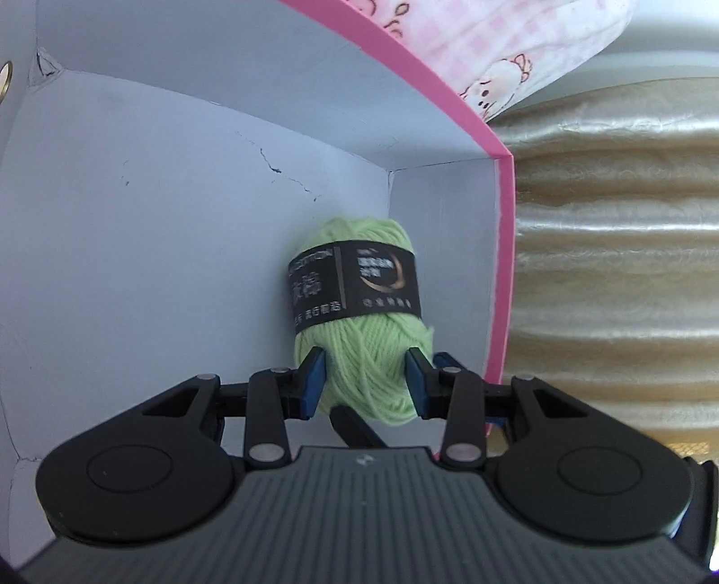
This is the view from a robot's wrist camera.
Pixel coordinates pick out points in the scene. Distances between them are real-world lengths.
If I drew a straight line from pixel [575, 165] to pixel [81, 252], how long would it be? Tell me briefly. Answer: About 623mm apart.
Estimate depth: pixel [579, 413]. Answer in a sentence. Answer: Its depth is about 68mm.
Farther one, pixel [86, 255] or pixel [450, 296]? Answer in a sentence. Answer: It's pixel [450, 296].
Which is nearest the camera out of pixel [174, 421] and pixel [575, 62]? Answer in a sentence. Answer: Pretty sure it's pixel [174, 421].
